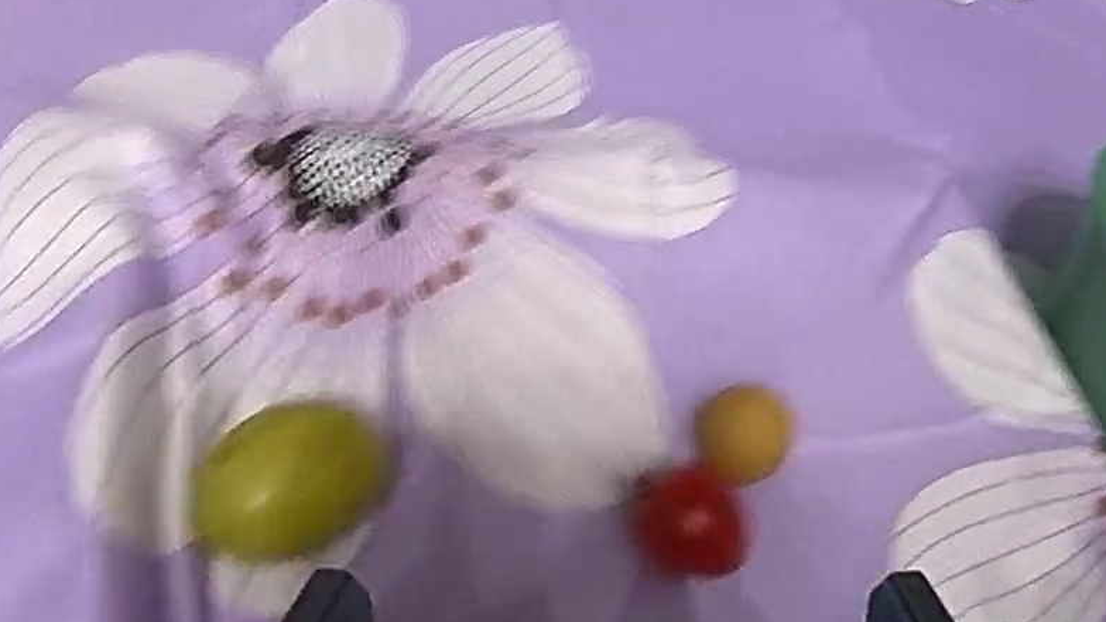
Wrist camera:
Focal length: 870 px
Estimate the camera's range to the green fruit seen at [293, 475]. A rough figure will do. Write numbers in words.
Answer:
seventeen centimetres
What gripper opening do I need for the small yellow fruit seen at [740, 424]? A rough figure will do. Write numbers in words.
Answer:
three centimetres
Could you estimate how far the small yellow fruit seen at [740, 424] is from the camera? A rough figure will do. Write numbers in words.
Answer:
twenty-three centimetres
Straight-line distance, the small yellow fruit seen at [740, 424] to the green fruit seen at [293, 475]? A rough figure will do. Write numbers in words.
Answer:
twelve centimetres
